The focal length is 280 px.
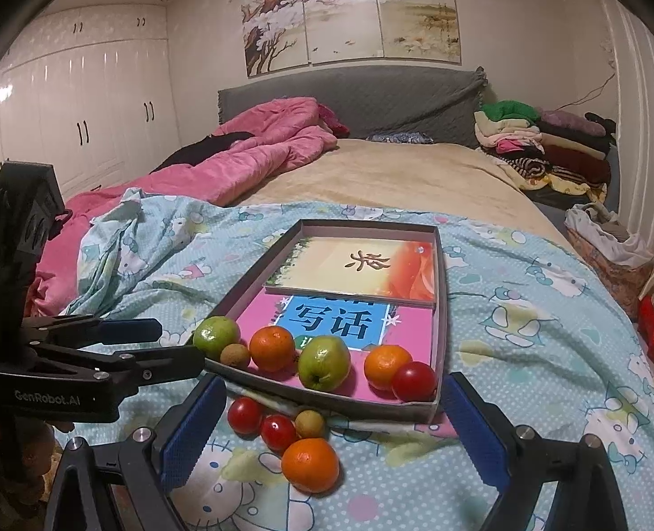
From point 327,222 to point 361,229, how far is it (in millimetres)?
59

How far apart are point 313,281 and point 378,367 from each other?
161 mm

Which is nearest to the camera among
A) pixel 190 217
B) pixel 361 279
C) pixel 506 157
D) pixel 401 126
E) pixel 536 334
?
pixel 536 334

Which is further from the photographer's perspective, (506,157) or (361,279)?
(506,157)

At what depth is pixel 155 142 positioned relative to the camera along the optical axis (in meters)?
2.13

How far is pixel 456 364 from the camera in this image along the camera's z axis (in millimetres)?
213

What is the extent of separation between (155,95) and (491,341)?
3.18 meters

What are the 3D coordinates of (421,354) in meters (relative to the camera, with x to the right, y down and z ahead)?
(0.085, 0.079, 0.227)

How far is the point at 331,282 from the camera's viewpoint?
32.5cm

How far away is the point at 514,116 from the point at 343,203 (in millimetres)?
1409

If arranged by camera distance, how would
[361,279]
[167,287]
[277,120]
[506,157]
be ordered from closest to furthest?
[361,279] → [167,287] → [506,157] → [277,120]

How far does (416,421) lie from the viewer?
0.16 meters

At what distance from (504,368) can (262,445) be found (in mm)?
225

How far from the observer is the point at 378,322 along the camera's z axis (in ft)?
0.90

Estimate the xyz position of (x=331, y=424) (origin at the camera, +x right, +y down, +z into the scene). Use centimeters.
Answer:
(0.3, 11.7, 17.9)

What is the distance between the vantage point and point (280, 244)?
40.5 centimetres

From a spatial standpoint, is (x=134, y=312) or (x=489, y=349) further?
(x=134, y=312)

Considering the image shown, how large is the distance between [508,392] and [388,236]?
28.4cm

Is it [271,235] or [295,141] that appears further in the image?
[295,141]

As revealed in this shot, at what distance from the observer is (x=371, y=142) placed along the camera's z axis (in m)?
1.64

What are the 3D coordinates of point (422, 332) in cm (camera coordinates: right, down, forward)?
(9.4, 6.5, 25.2)

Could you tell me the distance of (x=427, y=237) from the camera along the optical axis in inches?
15.58

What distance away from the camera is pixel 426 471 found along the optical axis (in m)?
0.14
